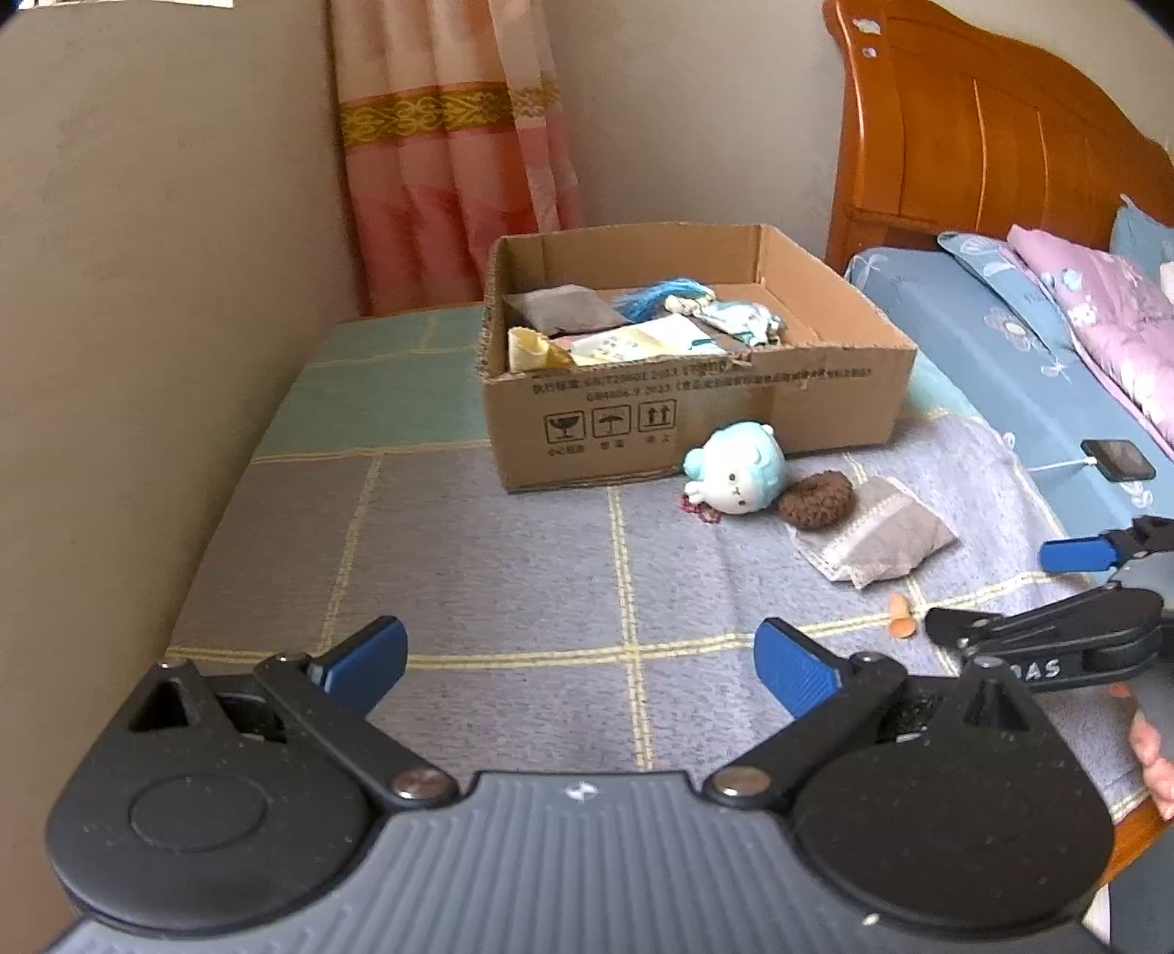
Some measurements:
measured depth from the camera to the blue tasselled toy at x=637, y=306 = 42.8 cm.
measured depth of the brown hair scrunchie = 25.3 cm.
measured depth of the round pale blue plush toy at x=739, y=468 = 26.0 cm.
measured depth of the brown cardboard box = 27.8 cm.
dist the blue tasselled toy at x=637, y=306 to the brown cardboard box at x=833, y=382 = 19.9 cm.
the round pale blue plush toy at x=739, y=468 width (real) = 5.2 cm.
